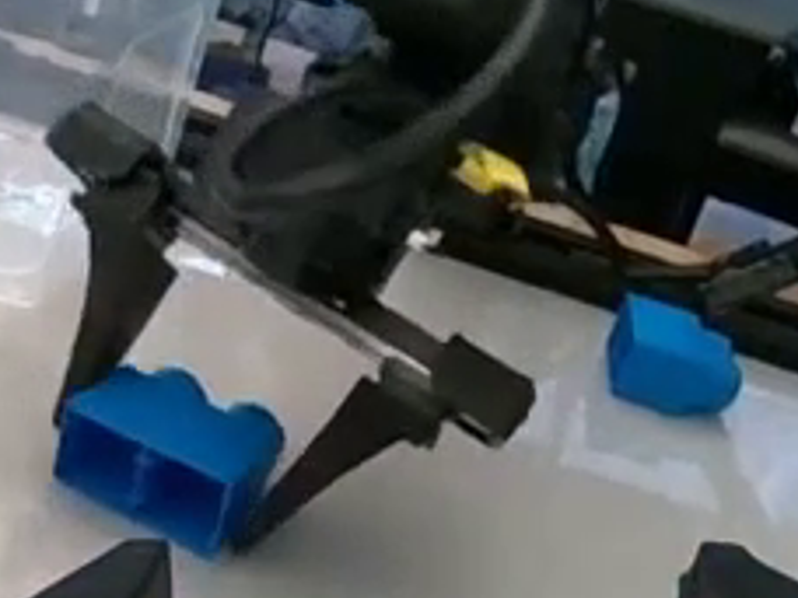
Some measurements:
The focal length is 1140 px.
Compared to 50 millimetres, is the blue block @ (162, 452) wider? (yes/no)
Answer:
Yes.
